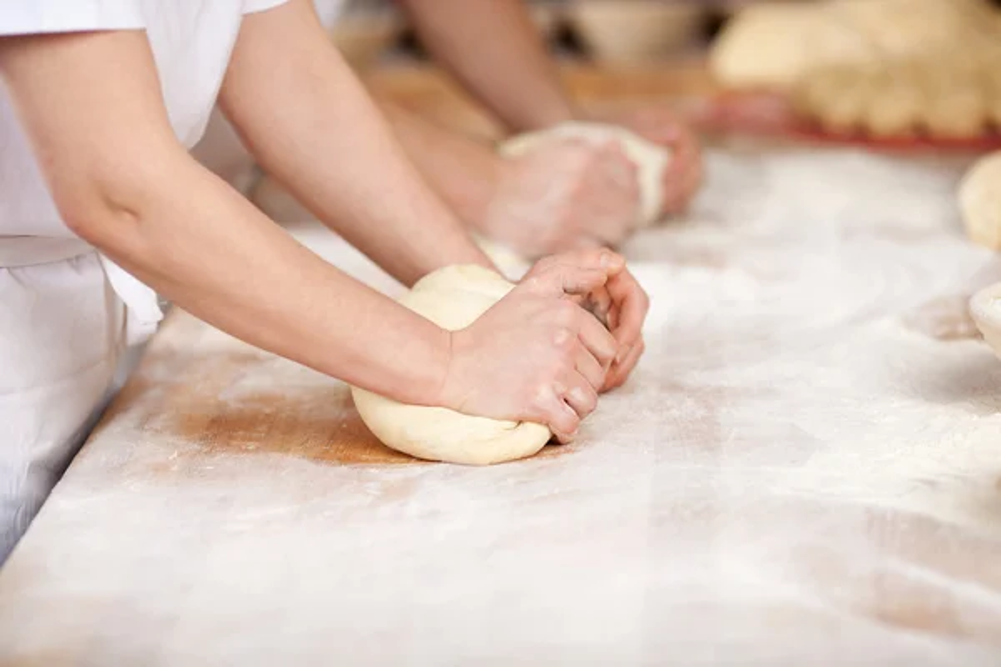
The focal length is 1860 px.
How far back from point [100, 504] is point [729, 250] along the optical axis (m)? Digits only.
0.51
Is the separation between the white dough at [441, 422] and the camera under 0.53 metres? Write 1 for yes and 0 for no.
0
What's the depth of point [211, 477] in this frame (m)? Digits only.
1.23
What is the Euclidean distance between the white dough at [441, 422] and point [100, 504] (m)? Digits only.
0.23
What distance separates point [729, 250] from point [211, 477] (m)? Digits only.
0.65
